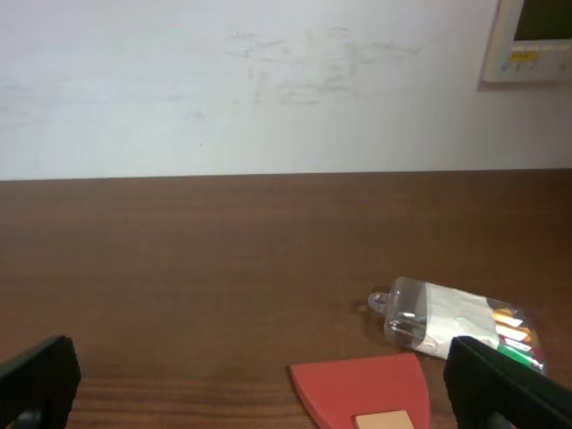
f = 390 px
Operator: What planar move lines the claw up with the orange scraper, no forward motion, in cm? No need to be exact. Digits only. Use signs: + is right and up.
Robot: [7, -16]
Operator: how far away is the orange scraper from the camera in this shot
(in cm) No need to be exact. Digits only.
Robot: 27
